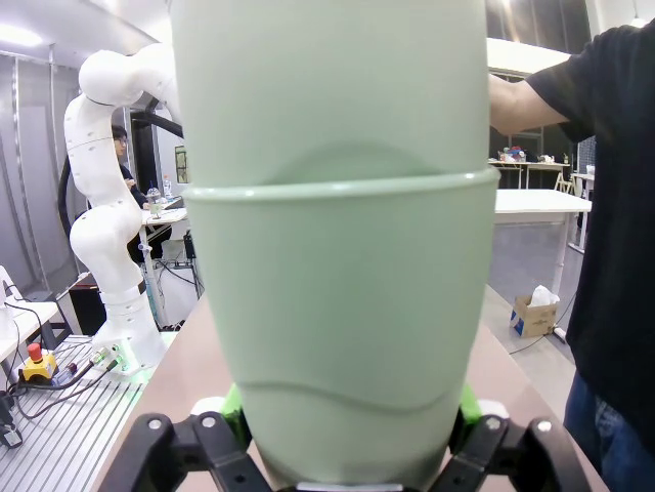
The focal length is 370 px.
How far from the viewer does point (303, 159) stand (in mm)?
62

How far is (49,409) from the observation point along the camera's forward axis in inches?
24.50

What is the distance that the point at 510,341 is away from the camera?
2223mm

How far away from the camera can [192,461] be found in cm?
9.2

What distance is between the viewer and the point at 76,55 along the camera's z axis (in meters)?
2.96

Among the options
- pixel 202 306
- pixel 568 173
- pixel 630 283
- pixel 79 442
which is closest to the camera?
pixel 630 283

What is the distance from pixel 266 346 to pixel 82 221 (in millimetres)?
747

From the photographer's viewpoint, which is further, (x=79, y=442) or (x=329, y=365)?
(x=79, y=442)

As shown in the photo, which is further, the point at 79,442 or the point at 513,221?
the point at 513,221

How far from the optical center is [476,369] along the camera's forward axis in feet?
1.76

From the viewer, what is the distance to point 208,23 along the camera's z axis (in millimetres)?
56

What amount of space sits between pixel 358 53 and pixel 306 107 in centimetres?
1.3

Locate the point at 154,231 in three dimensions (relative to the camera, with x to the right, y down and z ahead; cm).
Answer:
(-121.3, -18.1, 238.7)

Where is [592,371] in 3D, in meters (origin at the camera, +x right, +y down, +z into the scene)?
(0.432, 0.187, 0.472)

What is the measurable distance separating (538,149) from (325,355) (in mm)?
6898

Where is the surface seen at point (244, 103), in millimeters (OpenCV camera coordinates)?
(-15, -27, 60)

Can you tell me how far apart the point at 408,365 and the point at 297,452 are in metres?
0.04

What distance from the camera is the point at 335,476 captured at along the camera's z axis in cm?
8.9

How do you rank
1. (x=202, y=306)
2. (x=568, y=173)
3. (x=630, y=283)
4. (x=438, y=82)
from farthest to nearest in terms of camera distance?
(x=568, y=173), (x=202, y=306), (x=630, y=283), (x=438, y=82)

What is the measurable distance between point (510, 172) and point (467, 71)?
6.53 meters

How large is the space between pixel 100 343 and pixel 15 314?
0.38 metres

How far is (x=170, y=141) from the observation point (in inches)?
138.82
